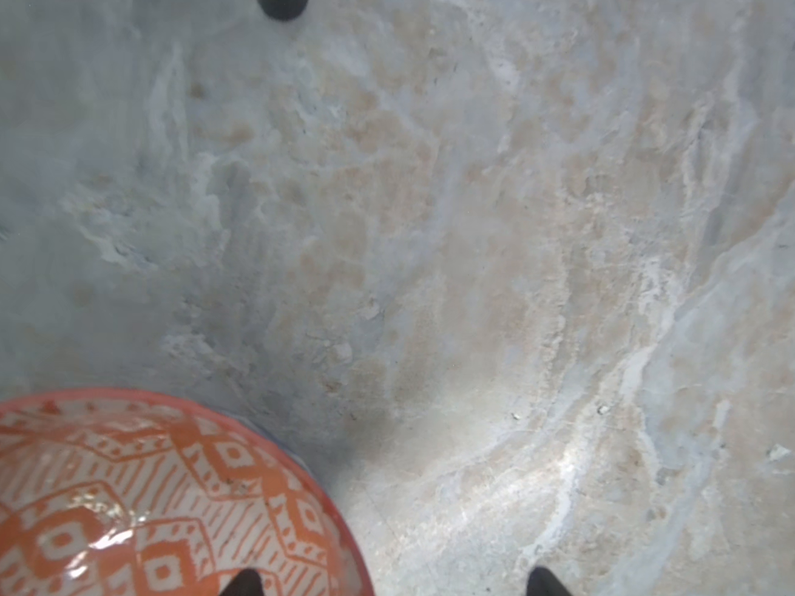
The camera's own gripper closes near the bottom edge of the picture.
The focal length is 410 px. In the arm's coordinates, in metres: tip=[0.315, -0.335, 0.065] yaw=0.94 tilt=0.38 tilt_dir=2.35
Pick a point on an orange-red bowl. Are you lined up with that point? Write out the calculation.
Orange-red bowl: pixel (74, 537)
Where the gripper would land: (380, 491)
Offset right in the picture ≈ -0.097 m
Offset up in the picture ≈ -0.005 m
Picture right, in the arm's axes = (cos(yaw), sin(yaw)) = (cos(0.94), sin(0.94)) = (0.590, 0.808)
Picture up, in the arm's axes = (-sin(yaw), cos(yaw)) = (-0.808, 0.590)
Move = offset right × picture right + offset up × picture up = -0.097 × (0.590, 0.808) + (-0.005) × (-0.808, 0.590) = (-0.053, -0.081) m
New position = tip + move = (0.315, -0.335) + (-0.053, -0.081) = (0.262, -0.416) m
Distance to move = √((-0.053)² + (-0.081)²) = 0.097 m
Lined up (within 0.02 m)? 0.097 ≥ 0.02, so no
